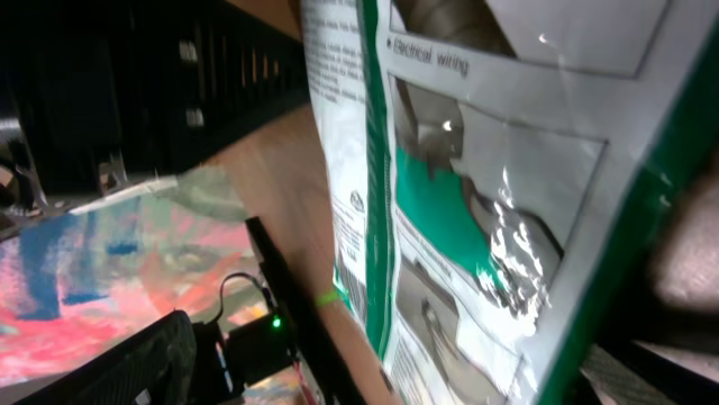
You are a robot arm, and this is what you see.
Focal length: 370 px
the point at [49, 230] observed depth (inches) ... 31
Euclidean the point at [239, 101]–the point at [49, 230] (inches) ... 35
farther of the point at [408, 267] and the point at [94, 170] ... point at [408, 267]
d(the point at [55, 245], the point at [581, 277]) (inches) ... 40
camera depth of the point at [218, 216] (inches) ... 38
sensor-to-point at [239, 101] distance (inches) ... 5
